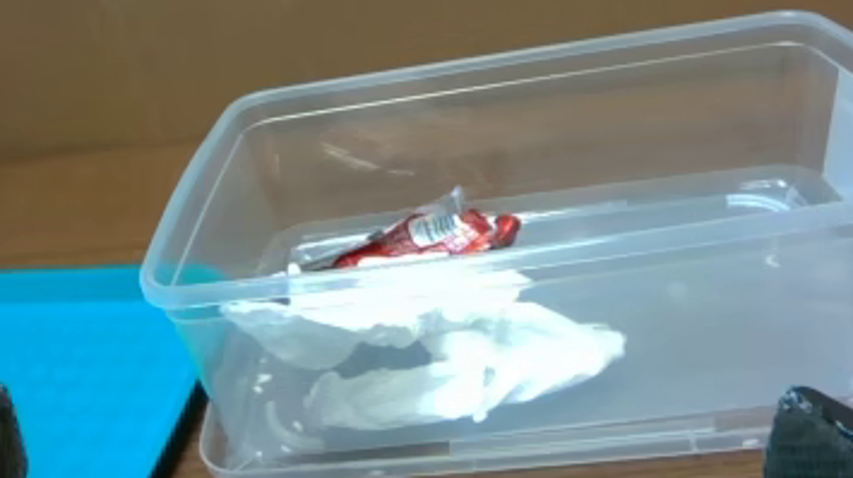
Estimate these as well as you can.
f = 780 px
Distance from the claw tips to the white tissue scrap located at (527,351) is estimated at 214 millimeters.
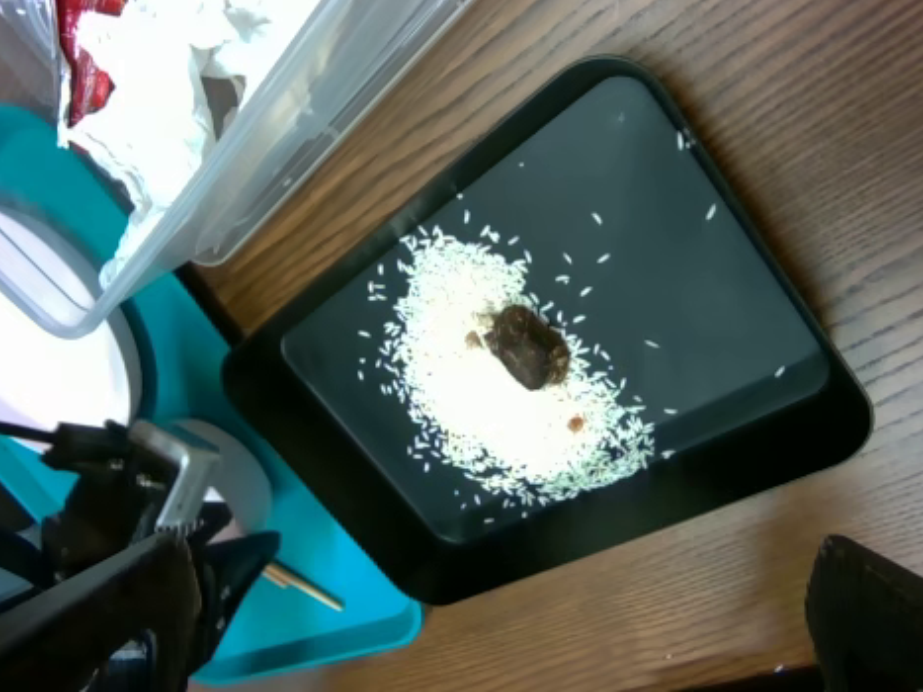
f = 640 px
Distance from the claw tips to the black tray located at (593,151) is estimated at 210 millimeters.
